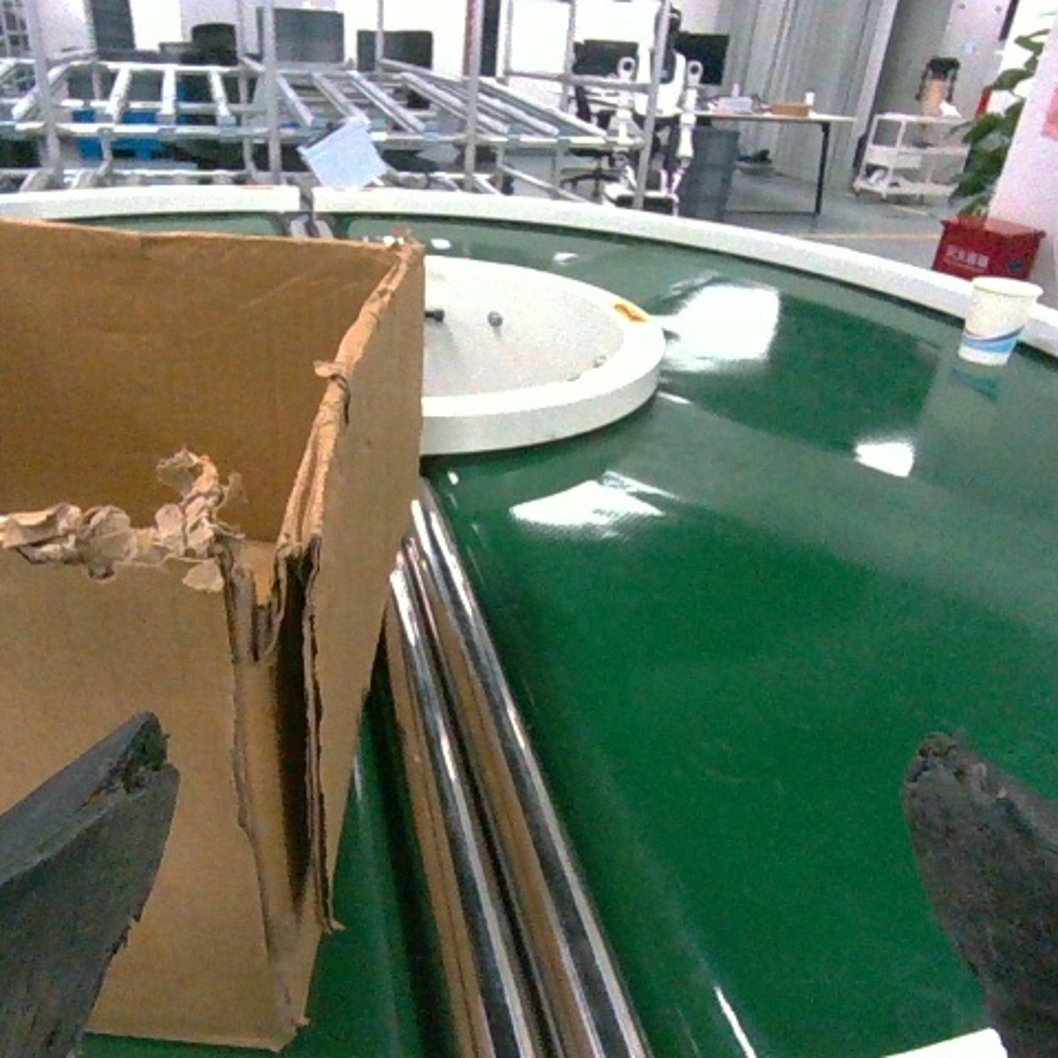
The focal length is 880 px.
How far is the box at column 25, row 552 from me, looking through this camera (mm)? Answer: Maybe 178 mm.
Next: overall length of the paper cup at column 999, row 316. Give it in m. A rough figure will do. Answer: 0.10 m, roughly.
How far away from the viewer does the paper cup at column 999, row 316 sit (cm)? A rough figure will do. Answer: Around 98 cm.
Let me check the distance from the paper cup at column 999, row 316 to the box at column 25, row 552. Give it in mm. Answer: 1096 mm or so.
